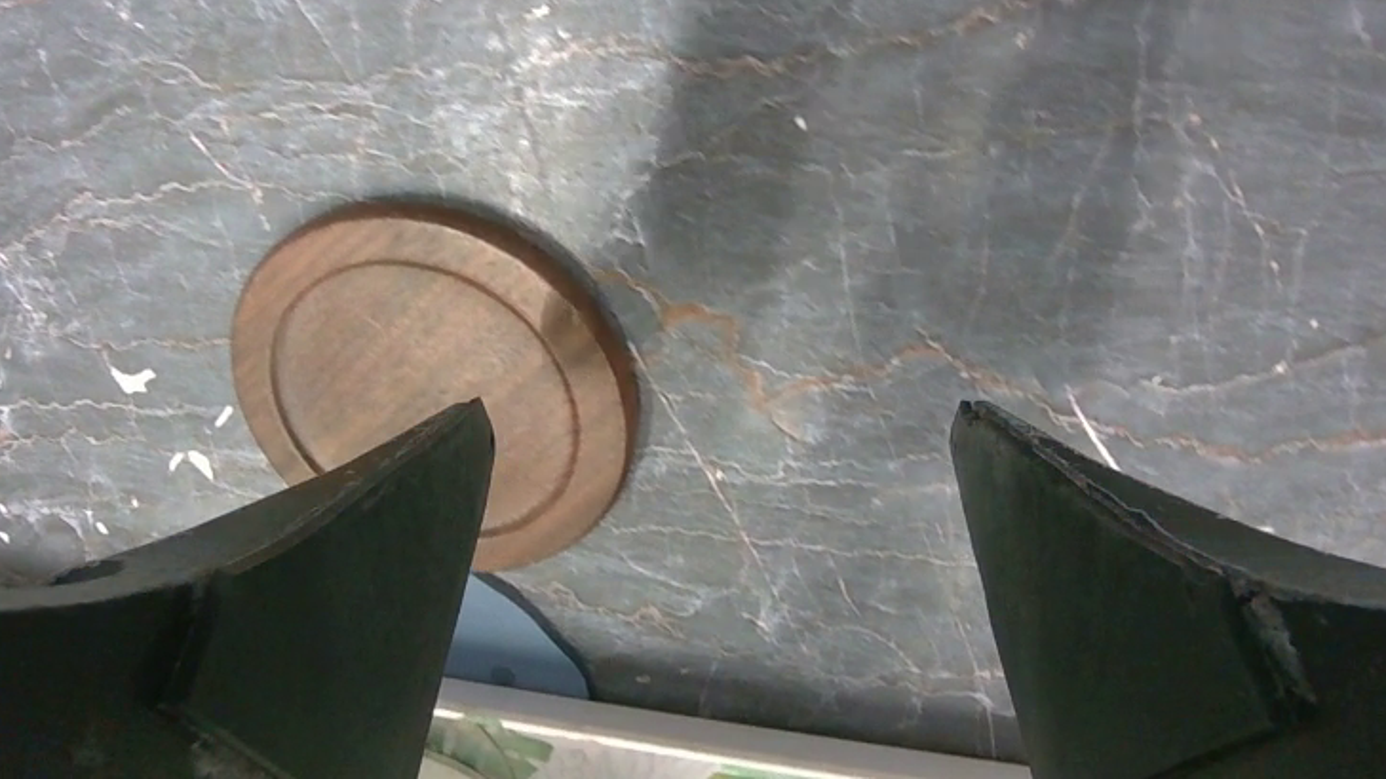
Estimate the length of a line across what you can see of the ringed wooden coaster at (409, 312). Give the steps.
True span ~ 8.6 cm
Opposite edges: (248, 284), (627, 460)
Span in pixels = sqrt((627 - 248)**2 + (460 - 284)**2) = 418 px
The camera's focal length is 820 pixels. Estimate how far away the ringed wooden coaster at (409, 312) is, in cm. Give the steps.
Depth = focal length * true span / span in pixels = 820 * 8.6 / 418 = 16.9 cm
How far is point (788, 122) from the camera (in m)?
0.148
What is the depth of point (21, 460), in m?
0.206
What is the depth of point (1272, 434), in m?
0.163
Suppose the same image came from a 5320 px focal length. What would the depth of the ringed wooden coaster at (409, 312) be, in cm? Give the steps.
Depth = focal length * true span / span in pixels = 5320 * 8.6 / 418 = 109.5 cm
